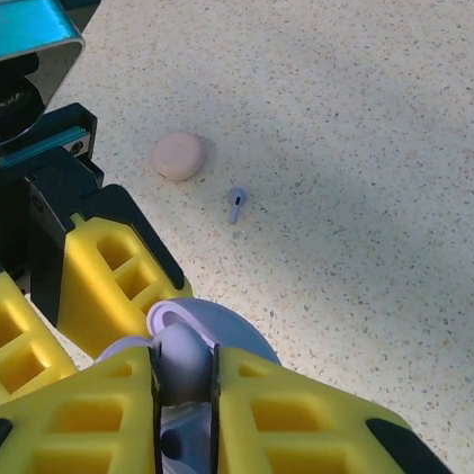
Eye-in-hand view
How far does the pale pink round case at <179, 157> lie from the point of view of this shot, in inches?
15.9 in.
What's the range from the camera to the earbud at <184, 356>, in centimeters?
8.5 cm.
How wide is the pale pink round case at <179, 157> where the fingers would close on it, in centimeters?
5.1 cm.
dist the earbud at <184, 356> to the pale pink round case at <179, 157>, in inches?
12.9 in.
